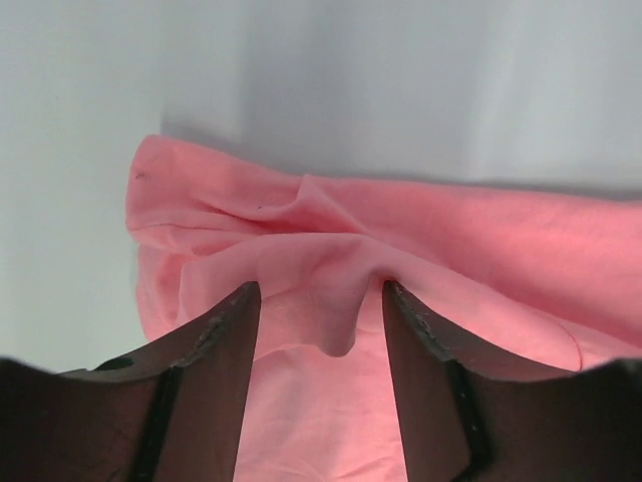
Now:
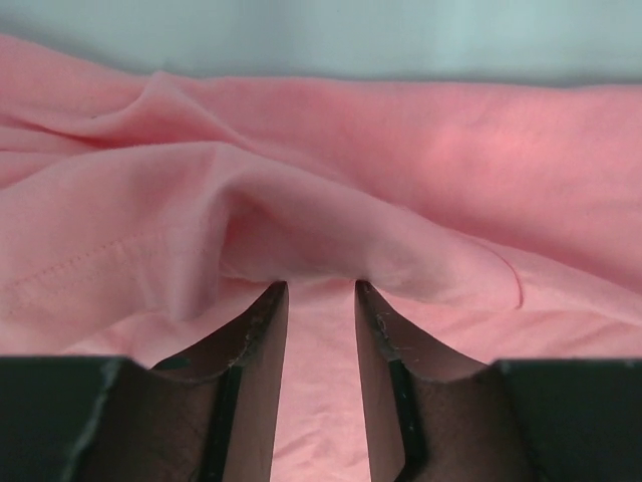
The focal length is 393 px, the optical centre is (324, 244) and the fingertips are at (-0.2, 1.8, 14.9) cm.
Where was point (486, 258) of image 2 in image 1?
[551, 329]
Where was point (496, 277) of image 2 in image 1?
[559, 345]
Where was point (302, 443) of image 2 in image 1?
[376, 465]
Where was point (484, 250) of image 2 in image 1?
[550, 323]
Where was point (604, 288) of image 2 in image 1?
out of view
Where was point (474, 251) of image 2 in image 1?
[543, 323]
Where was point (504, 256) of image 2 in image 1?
[567, 329]
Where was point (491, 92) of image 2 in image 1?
[561, 201]
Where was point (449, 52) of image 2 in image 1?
[522, 165]
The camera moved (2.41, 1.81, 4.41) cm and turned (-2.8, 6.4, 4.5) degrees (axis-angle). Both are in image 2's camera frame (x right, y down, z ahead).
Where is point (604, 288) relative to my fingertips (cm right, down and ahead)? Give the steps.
Match in image 1: out of view, so can't triangulate
Depth by eye ~ 13.9 cm
Right of the camera = (x - centre x) * depth / focal length = (604 - 324) * 13.9 / 393 = 9.9 cm
Down from the camera = (y - centre y) * depth / focal length = (288 - 244) * 13.9 / 393 = 1.6 cm
Offset = (right, down, depth) - fingertips = (9.9, 1.6, 13.9) - (-0.2, 1.8, 14.9) = (10.1, -0.2, -1.0) cm
If I closed now, would that point be between the fingertips? no
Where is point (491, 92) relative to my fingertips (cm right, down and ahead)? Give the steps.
Match in image 1: (561, 201)
Lens distortion: small
Without the rotation = (561, 201) rotated by (2.8, -6.4, -4.5) degrees = (502, 169)
Shift in y = 169 - 92 = 77 px
Pixels from centre = 169 - 244 = -75 px
Depth = (focal length * move down - pixels from centre * move ahead) / shift = (393 * 1.81 - (-75) * 4.41) / 77 = (711.33 - (-330.75)) / 77 = 1042.08 / 77 = 13.5 cm
Right of the camera = (x - centre x) * depth / focal length = (491 - 324) * 13.5 / 393 = 5.7 cm
Down from the camera = (y - centre y) * depth / focal length = (92 - 244) * 13.5 / 393 = -5.2 cm
Offset = (right, down, depth) - fingertips = (5.7, -5.2, 13.5) - (-0.2, 1.8, 14.9) = (5.9, -7.0, -1.4) cm
If I closed now, would that point be between the fingertips? no
